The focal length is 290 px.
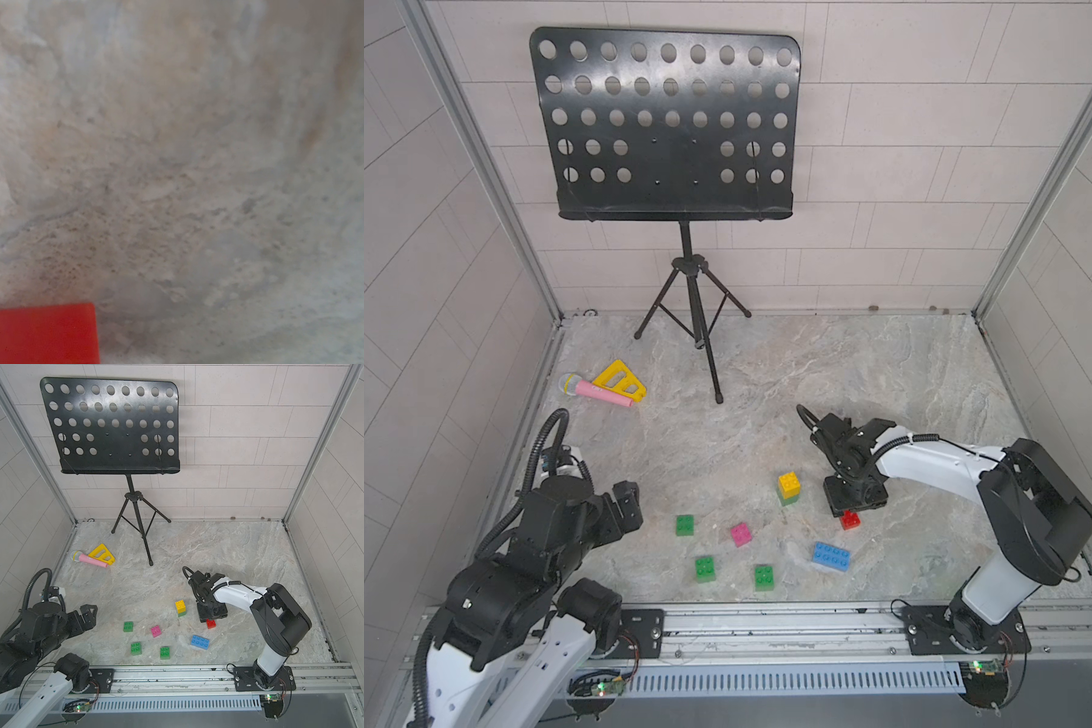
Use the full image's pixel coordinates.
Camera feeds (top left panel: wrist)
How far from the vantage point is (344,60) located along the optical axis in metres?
0.078

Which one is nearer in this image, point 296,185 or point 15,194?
point 15,194

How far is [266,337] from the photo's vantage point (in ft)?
0.343

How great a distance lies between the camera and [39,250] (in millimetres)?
69

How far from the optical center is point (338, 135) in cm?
8.4

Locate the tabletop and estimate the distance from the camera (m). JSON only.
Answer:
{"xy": [79, 121], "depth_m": 0.062}

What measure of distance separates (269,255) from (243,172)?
0.086 feet

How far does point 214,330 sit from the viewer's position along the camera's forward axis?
0.319 feet

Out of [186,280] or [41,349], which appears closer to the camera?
[41,349]

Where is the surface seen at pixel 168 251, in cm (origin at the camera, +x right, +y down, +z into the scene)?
(-0.4, 1.8, 8.2)

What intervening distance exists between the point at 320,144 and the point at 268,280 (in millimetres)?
37

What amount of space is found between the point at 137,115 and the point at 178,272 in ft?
0.139

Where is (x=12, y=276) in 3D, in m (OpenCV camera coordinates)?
(-0.044, 0.023, 0.068)

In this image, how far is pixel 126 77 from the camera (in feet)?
0.207

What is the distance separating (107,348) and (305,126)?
77mm

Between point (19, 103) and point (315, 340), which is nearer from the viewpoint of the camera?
point (19, 103)

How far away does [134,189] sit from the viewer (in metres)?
0.072

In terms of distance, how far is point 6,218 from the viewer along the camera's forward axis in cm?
6.3
